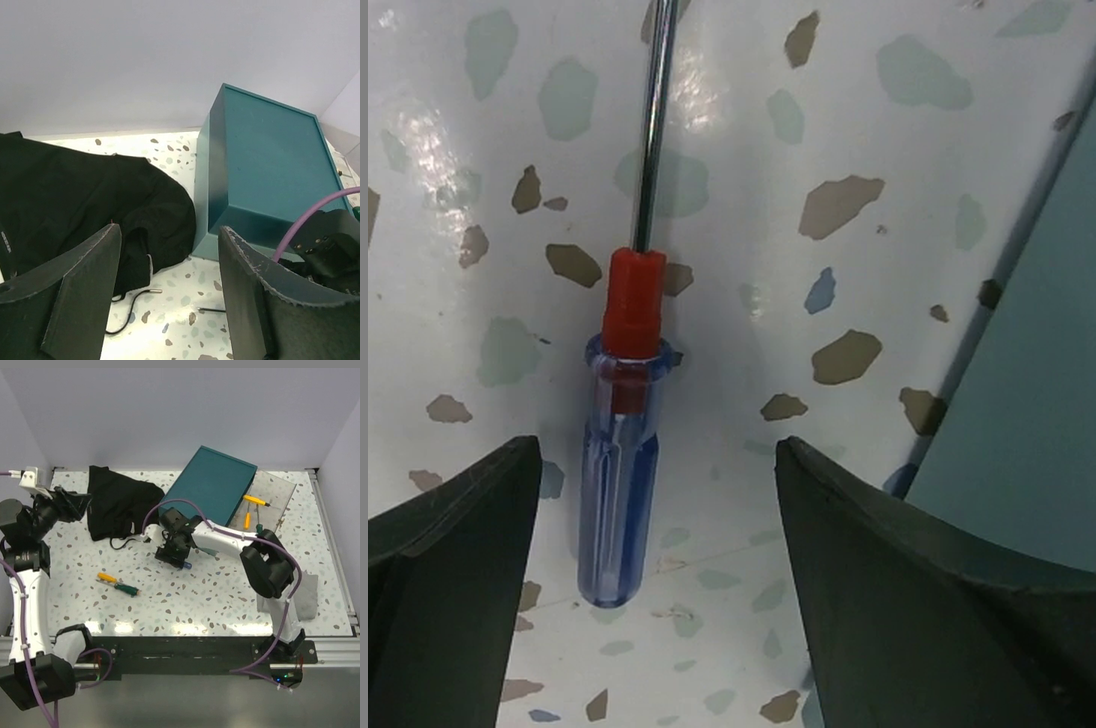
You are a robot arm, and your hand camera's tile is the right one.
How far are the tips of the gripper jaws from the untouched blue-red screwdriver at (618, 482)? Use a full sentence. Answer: The distance separating the untouched blue-red screwdriver at (618, 482) from the fingertips is 1.3 cm.
